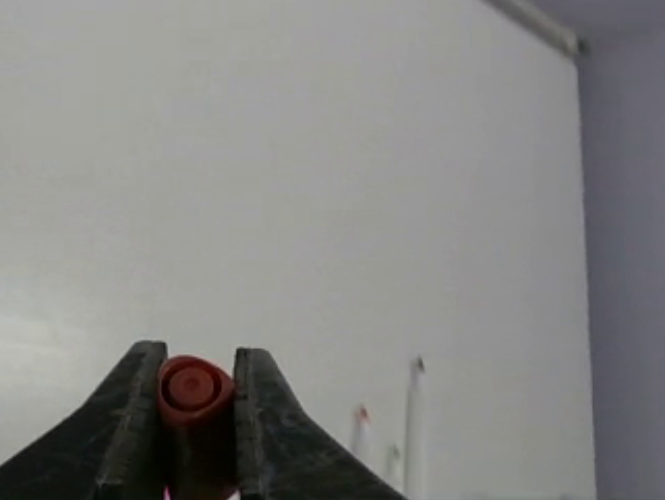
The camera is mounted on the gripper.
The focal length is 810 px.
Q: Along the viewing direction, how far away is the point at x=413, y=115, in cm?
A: 62.5
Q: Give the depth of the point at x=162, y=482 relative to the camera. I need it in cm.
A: 12.1
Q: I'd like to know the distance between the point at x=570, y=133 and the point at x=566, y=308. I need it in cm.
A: 18.0
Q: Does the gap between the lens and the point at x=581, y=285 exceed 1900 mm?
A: no
